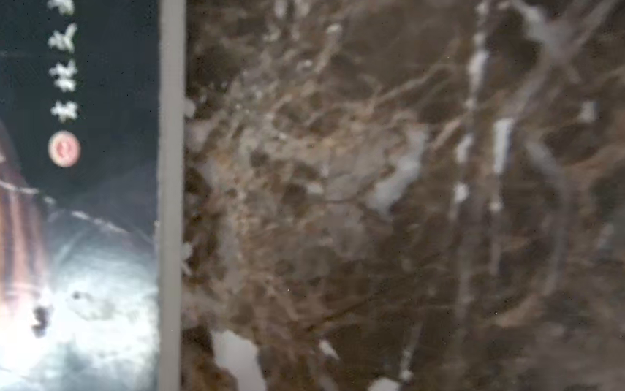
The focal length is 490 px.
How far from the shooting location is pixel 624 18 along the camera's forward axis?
98 millimetres

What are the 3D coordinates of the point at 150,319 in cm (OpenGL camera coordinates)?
(-2.8, -2.0, -7.9)

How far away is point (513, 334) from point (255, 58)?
66 mm

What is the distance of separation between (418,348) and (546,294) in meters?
0.023

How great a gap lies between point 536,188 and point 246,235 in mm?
51

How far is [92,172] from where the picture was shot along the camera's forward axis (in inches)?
3.04

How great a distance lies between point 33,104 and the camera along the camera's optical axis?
0.076 metres

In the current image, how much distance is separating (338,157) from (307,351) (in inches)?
1.39

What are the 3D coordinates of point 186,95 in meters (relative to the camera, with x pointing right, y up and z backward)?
(-0.025, 0.018, -0.094)

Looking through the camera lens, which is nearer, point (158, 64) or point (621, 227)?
point (158, 64)

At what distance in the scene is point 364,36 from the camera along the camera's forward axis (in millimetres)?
96

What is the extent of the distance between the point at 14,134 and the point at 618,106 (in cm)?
10.1

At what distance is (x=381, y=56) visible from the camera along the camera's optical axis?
9.6 centimetres

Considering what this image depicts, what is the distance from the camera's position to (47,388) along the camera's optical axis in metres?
0.079

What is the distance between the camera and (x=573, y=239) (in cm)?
9.8

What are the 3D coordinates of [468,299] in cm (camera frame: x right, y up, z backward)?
(2.7, -1.8, -9.8)

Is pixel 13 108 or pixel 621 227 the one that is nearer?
pixel 13 108

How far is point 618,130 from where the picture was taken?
0.098 meters

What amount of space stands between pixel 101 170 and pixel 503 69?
0.230 feet

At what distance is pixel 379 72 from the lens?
0.096 m
